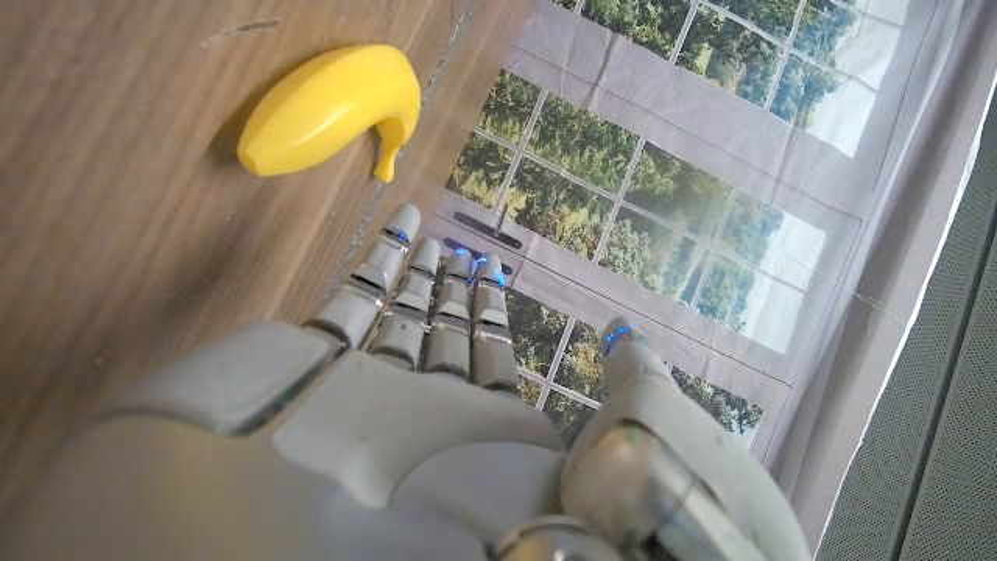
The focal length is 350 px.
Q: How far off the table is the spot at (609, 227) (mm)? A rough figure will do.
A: 292
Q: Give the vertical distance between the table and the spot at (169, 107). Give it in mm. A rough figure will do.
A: 0
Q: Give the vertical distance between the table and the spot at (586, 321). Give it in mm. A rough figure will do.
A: 321
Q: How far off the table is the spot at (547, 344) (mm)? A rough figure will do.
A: 274
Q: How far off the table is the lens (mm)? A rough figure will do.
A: 121
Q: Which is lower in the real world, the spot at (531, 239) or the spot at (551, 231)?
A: spot at (531, 239)
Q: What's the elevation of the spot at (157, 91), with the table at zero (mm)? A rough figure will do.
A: 0
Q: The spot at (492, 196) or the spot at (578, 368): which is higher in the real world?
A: spot at (578, 368)
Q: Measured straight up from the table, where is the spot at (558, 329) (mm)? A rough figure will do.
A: 282
